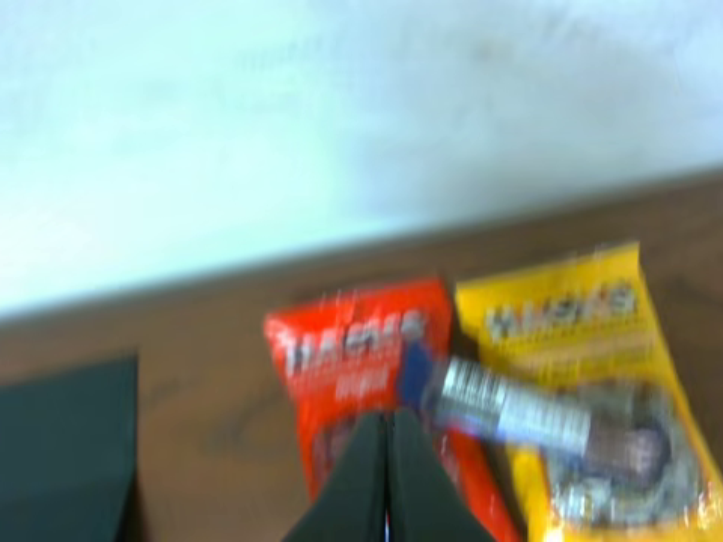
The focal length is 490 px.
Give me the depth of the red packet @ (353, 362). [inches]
about 11.8 inches
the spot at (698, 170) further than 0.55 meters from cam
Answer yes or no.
no
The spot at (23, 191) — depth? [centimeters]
about 30.6 centimeters
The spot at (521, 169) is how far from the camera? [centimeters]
about 32.6 centimeters
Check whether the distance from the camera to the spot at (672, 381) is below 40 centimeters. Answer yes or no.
yes
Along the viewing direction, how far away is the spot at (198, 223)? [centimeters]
about 33.7 centimeters
